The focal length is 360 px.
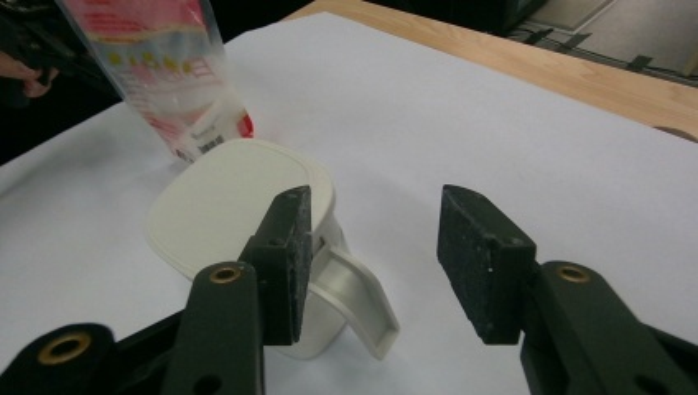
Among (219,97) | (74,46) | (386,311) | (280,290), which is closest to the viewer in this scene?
(280,290)

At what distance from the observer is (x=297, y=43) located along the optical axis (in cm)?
49.1

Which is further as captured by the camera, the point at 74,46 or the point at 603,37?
the point at 603,37

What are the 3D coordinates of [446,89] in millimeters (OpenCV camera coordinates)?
(99, -108, 358)

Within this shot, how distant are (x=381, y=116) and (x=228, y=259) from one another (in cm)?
24.7

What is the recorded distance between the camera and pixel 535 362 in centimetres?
6.7

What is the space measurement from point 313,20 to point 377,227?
0.390m

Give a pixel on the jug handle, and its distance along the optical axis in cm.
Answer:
(354,297), 15.6 cm

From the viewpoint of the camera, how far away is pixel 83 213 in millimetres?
361

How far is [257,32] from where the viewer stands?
0.543 meters

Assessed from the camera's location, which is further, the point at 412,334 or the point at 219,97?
the point at 219,97

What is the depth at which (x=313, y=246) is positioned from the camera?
0.147 metres

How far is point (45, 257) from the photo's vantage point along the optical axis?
334 millimetres

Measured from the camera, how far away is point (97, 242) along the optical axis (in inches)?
12.99

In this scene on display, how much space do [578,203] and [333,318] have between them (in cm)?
18.4

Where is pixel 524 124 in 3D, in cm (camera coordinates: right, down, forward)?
(15.0, -6.2, 30.5)

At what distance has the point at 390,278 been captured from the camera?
24.2 centimetres

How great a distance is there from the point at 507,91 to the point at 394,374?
0.271m
